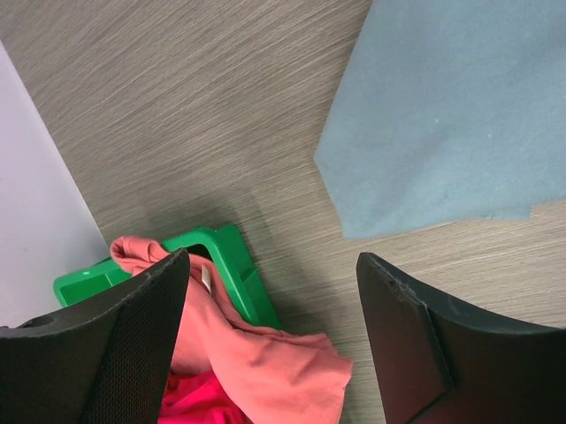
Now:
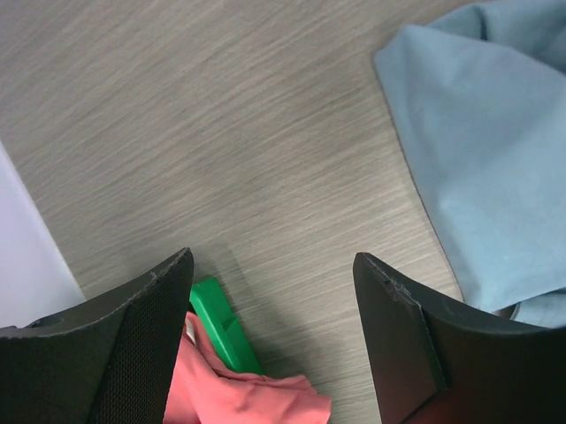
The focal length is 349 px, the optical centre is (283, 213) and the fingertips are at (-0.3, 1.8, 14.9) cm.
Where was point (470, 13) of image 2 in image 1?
out of view
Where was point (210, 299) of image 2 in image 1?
[229, 247]
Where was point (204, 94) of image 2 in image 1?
[230, 11]
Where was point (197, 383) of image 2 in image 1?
[211, 333]
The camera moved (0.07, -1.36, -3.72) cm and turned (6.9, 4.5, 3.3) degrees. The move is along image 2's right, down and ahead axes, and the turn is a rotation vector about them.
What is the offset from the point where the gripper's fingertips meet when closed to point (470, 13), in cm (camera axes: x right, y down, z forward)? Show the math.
Same point in image 1: out of view, so can't triangulate
Depth by eye ≈ 26.0 cm
Right of the camera ≈ 14.2 cm
Down from the camera ≈ -15.2 cm
From the fingertips = (right, down, depth) − fingertips = (14.2, -15.2, 26.0) − (-0.3, 1.8, 14.9) = (14.5, -17.0, 11.1) cm
If I closed now, would that point be between the fingertips? no
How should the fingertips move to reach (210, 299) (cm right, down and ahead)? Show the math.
Same point in image 1: (229, 247)
Lens distortion: small
With the camera's turn undone = (229, 247) rotated by (-6.9, -4.5, -3.3) degrees = (203, 295)
Disparity in x = 203 − 210 = -7 px, too small to triangulate
Depth by eye ≈ 35.4 cm
Right of the camera = (x − centre x) × depth ÷ focal length = (210 − 283) × 35.4 ÷ 349 = -7.4 cm
Down from the camera = (y − centre y) × depth ÷ focal length = (299 − 213) × 35.4 ÷ 349 = 8.7 cm
From the fingertips = (right, down, depth) − fingertips = (-7.4, 8.7, 35.4) − (-0.3, 1.8, 14.9) = (-7.1, 6.9, 20.5) cm
If I closed now, would that point be between the fingertips? no
